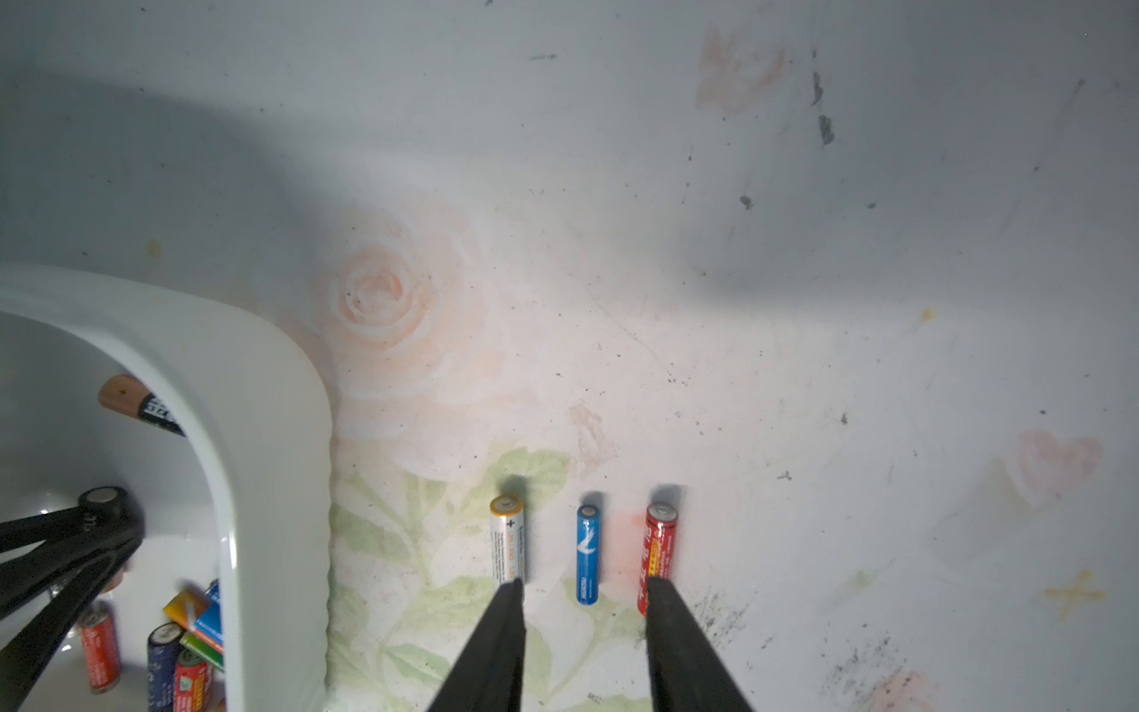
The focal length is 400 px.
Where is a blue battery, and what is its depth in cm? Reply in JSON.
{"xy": [587, 512], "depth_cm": 17.5}
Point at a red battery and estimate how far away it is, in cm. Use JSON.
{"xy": [662, 515], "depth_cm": 17.2}
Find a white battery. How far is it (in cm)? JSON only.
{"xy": [508, 523], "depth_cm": 17.0}
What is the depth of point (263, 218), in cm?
15.4
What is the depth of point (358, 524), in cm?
18.8
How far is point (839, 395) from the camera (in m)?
0.163
